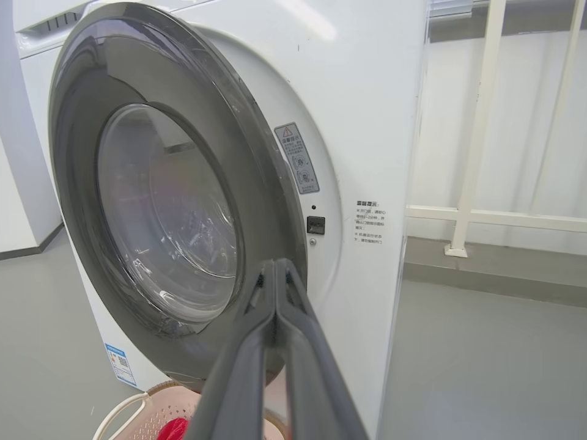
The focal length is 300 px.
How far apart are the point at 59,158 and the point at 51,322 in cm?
78.0

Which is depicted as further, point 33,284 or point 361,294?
point 33,284

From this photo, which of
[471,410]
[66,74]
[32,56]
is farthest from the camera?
[471,410]

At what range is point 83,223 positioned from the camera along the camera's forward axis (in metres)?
0.46

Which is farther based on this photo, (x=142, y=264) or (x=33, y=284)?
(x=33, y=284)

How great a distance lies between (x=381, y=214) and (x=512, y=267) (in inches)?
38.26

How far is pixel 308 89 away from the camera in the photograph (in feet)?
0.98

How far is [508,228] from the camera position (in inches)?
44.34

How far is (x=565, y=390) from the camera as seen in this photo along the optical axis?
26.60 inches

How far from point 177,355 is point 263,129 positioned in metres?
0.38

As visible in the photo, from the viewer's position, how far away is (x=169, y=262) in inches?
19.50

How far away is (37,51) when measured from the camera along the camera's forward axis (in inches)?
16.23

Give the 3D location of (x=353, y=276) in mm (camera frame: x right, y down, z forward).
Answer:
(67, 64, 349)

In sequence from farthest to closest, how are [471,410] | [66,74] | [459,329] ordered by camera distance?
[459,329], [471,410], [66,74]

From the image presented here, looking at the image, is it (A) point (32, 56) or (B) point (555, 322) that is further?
(B) point (555, 322)

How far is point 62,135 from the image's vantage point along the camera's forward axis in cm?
40.0

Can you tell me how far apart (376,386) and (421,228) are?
2.903 feet

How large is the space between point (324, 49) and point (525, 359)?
88.0cm

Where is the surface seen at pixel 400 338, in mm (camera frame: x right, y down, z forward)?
(279, 310, 813)

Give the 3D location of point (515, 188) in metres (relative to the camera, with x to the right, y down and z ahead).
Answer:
(0.731, -0.104, 1.043)

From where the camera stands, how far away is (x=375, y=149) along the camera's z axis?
296mm

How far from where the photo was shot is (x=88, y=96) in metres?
0.36

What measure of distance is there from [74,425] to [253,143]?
74.7 cm
